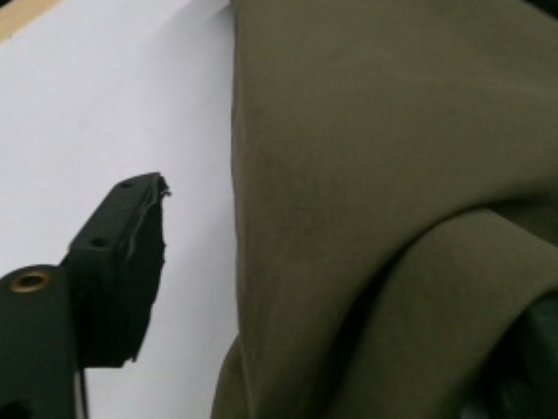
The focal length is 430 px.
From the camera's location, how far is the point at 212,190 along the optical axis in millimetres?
221

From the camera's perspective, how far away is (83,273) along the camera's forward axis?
7.4 cm

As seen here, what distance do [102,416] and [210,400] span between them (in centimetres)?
4.4

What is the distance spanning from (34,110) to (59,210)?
3.70 inches

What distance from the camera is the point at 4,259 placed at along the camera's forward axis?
0.679 feet

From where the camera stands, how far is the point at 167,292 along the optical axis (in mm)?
191

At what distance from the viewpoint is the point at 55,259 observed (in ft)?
0.673

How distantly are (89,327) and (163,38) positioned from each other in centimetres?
27.1

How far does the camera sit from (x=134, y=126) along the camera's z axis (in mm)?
252

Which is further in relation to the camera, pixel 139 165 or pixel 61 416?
pixel 139 165

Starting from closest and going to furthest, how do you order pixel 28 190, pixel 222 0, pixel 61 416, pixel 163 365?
pixel 61 416 → pixel 163 365 → pixel 28 190 → pixel 222 0

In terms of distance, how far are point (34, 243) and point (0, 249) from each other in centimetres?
1.9

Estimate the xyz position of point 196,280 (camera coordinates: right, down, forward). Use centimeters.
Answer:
(-3.8, 3.3, 19.4)

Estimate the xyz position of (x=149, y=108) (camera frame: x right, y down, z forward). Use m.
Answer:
(-0.082, -0.064, 0.260)

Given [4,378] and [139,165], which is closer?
[4,378]

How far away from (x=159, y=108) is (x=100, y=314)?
0.205m

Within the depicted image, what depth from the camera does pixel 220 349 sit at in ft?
0.579

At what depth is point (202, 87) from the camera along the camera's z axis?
26.6 cm

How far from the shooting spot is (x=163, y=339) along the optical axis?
0.180 meters

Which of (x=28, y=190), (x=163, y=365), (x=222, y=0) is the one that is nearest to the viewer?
(x=163, y=365)

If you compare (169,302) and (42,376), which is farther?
(169,302)

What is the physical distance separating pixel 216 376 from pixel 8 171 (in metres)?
0.179

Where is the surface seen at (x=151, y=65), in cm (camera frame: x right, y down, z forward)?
(-8.8, -9.9, 28.3)
